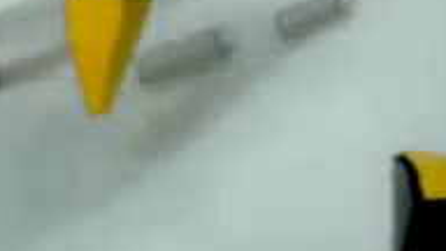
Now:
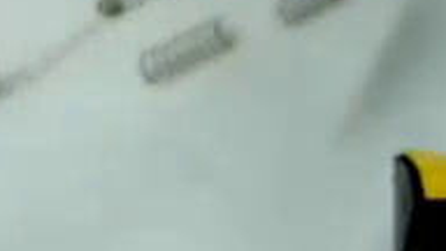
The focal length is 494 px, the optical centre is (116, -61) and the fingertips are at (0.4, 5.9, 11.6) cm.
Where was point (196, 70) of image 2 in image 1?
[193, 76]
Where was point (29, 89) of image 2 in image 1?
[30, 85]
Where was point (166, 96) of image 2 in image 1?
[164, 99]
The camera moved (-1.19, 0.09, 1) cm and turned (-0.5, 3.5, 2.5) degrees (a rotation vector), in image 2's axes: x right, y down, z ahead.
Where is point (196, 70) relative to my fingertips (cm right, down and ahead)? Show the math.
Same point in image 1: (193, 76)
Lens distortion: small
With the camera's turn undone = (193, 76) rotated by (0.5, -3.5, -2.5) degrees = (168, 68)
Shift in x = 168 - 196 = -28 px
Pixels from centre = 168 - 116 = 52 px
Depth = (focal length · move right - pixels from centre · move ahead) / shift = (494 · (-1.19) - 52 · 1) / (-28) = (-587.86 - 52) / (-28) = -639.86 / (-28) = 22.9 cm
Right of the camera ≈ 3.8 cm
Down from the camera ≈ 6.2 cm
From the fingertips = (right, down, depth) - fingertips = (3.8, 6.2, 22.9) - (0.4, 5.9, 11.6) = (3.4, 0.3, 11.3) cm
If I closed now, would that point be between the fingertips? no
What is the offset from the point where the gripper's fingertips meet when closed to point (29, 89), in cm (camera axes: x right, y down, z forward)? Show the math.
Same point in image 1: (30, 85)
Lens distortion: small
With the camera's turn undone = (30, 85) rotated by (0.5, -3.5, -2.5) degrees = (5, 86)
Shift in x = 5 - 29 = -24 px
Pixels from centre = 5 - 116 = -111 px
Depth = (focal length · move right - pixels from centre · move ahead) / shift = (494 · (-1.19) - (-111) · 1) / (-24) = (-587.86 - (-111)) / (-24) = -476.86 / (-24) = 19.9 cm
Right of the camera ≈ -3.7 cm
Down from the camera ≈ 6.3 cm
From the fingertips = (right, down, depth) - fingertips = (-3.7, 6.3, 19.9) - (0.4, 5.9, 11.6) = (-4.1, 0.4, 8.3) cm
If I closed now, would that point be between the fingertips? no
